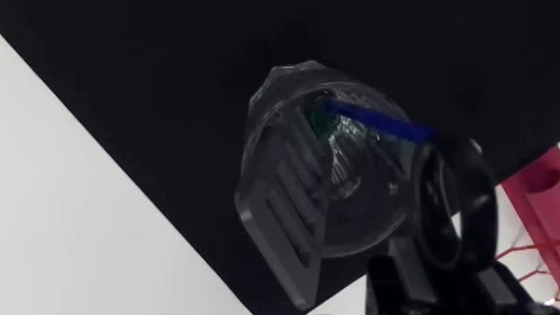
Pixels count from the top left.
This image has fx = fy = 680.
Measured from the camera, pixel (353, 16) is 39.9 centimetres away.
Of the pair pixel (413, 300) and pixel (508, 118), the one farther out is pixel (508, 118).
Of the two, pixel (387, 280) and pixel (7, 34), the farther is pixel (7, 34).
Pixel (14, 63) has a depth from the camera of 39.5 centimetres.
